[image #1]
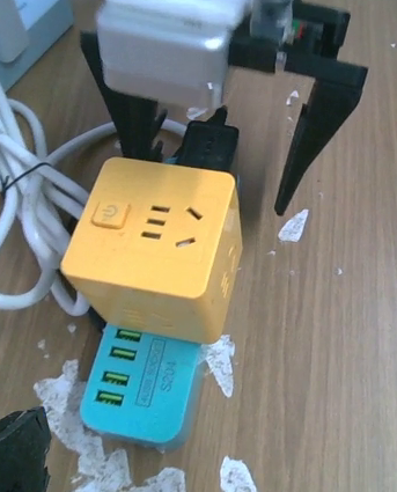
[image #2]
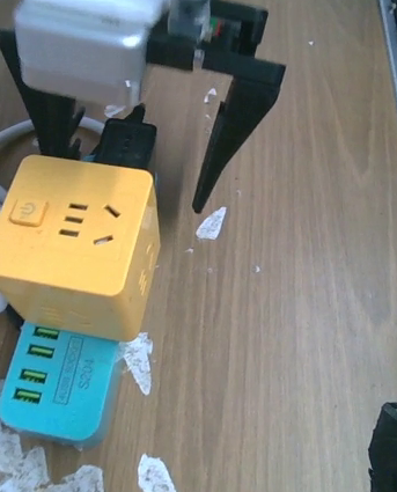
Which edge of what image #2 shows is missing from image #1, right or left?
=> right
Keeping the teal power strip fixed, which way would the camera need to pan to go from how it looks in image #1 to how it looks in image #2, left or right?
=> right
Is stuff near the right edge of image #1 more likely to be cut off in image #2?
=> no
